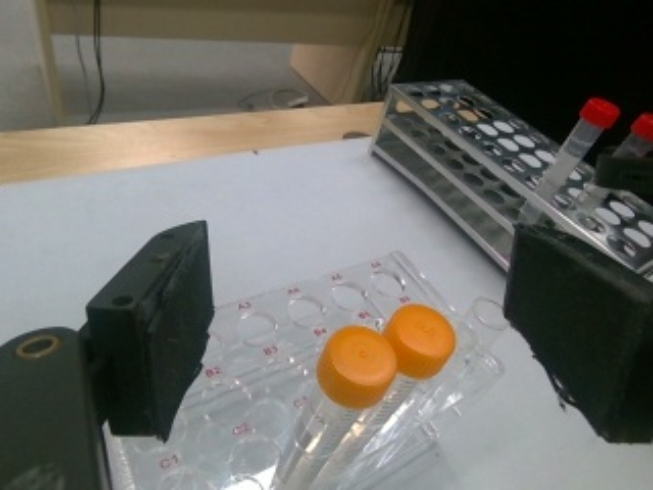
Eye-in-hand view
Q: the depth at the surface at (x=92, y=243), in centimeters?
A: Looks like 28.1 centimeters.
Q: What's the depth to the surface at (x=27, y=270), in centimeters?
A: Estimated at 25.4 centimeters.
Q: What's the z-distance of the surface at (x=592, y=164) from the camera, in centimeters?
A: Depth: 104.9 centimeters.
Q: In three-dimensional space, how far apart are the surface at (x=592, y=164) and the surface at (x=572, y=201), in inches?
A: 34.1 inches or so.
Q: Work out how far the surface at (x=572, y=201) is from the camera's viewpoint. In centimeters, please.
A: 32.3 centimeters.
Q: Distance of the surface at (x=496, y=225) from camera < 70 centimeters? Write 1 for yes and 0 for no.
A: 1
